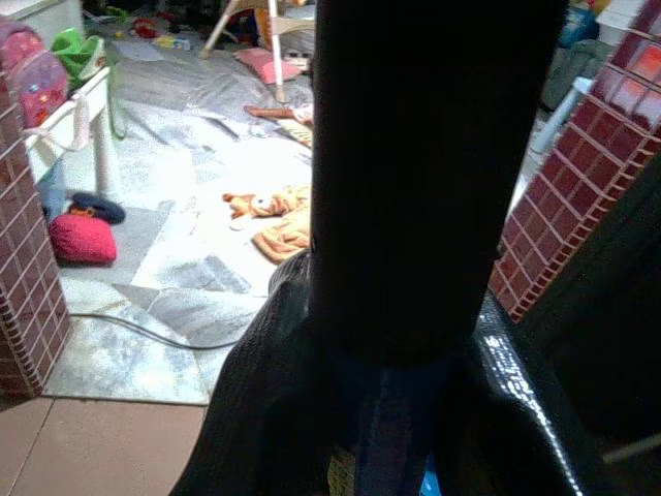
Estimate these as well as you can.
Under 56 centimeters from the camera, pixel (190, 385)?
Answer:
No.
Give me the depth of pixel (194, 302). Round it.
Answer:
Approximately 102 centimeters.
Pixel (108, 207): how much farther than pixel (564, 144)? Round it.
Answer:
My estimate is 45 centimeters.
